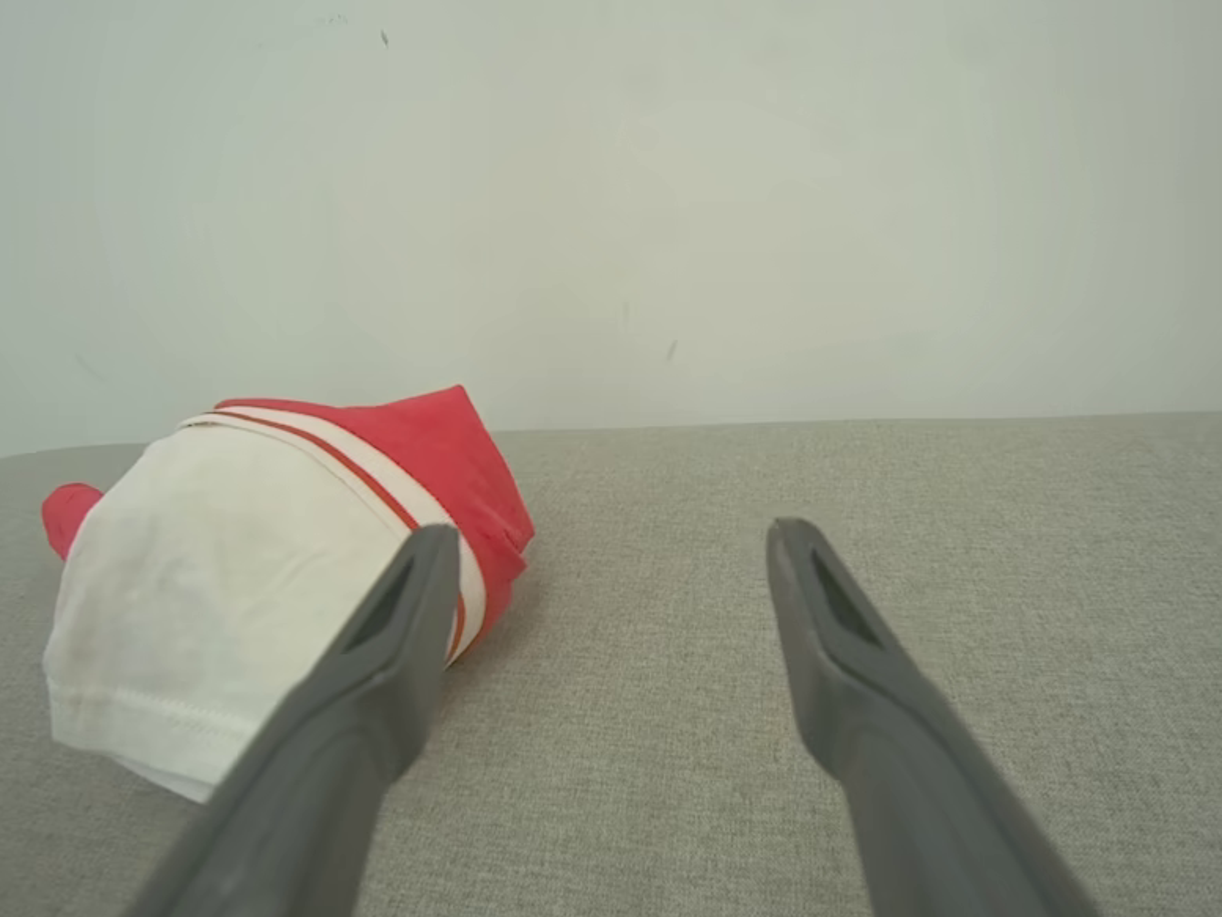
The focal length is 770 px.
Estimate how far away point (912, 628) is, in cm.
27.2
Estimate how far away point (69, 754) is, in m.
0.268
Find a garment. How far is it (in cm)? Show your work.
Pixel: (231, 546)
Endpoints: (48, 690), (491, 441)
Apparent span = √((491 − 48)² + (690 − 441)²) = 508 px
Actual span ≈ 15.4 cm
Distance from the camera = focal length × actual span / apparent span = 770 × 15.4 / 508 = 23.3 cm
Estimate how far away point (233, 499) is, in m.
0.223
